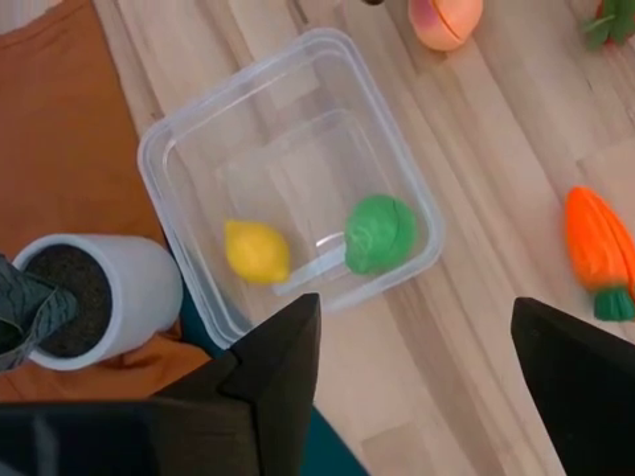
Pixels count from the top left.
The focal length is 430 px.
Depth to the orange carrot, please. [cm]
Roughly 27.1 centimetres.
Measure longest side of the orange carrot. [cm]
Roughly 9.3 centimetres.
